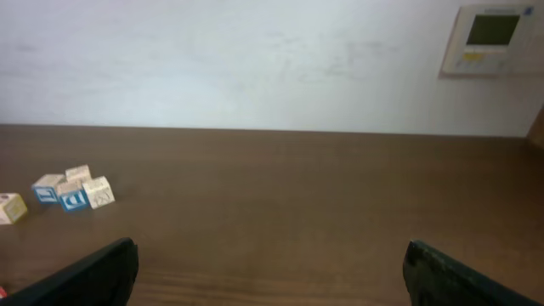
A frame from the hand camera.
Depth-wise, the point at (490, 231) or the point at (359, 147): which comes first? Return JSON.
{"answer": "point at (490, 231)"}
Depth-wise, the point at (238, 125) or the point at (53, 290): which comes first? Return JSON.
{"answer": "point at (53, 290)"}
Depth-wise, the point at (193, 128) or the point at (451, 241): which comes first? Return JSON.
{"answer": "point at (451, 241)"}
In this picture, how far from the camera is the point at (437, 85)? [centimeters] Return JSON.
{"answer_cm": 57.8}
